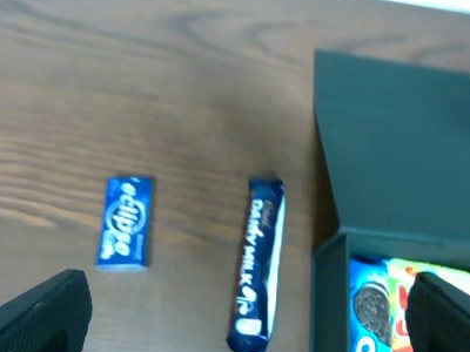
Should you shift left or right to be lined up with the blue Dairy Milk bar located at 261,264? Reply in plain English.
From the hand's current position, the blue Dairy Milk bar located at 261,264 is to the right.

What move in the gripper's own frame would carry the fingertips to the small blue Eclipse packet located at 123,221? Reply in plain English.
In the end effector's own frame, reaching the small blue Eclipse packet located at 123,221 takes a move of 10.1 cm left, 11.6 cm down and 19.1 cm forward.

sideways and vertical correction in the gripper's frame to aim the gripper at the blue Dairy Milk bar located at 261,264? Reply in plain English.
To center the blue Dairy Milk bar located at 261,264 on the tool axis, the gripper moves 1.3 cm right and 14.6 cm down.

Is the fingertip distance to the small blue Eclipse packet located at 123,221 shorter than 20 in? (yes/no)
Yes

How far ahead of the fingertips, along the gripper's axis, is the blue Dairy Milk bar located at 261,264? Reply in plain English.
Moving straight along its axis, the tool tip reaches the level of the blue Dairy Milk bar located at 261,264 after 17.3 cm.

